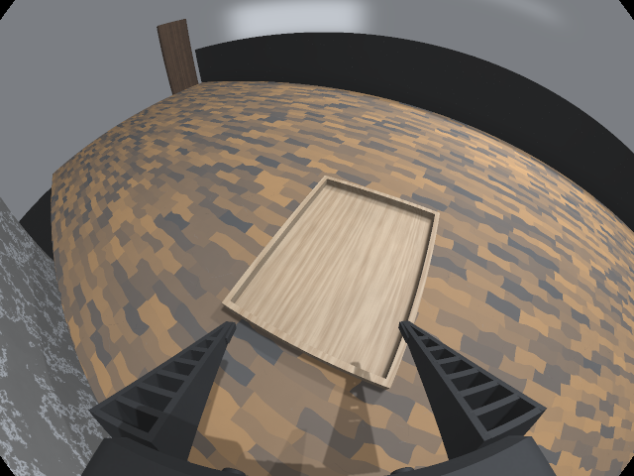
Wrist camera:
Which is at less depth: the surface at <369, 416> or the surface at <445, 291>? The surface at <369, 416> sits closer.
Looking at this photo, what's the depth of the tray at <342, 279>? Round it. 0.20 meters.
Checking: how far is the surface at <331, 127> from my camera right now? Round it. Around 0.41 meters.
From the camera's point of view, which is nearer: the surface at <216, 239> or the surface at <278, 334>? I'd say the surface at <278, 334>.
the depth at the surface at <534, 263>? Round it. About 0.20 meters.
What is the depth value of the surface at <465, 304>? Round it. That's 0.18 meters.
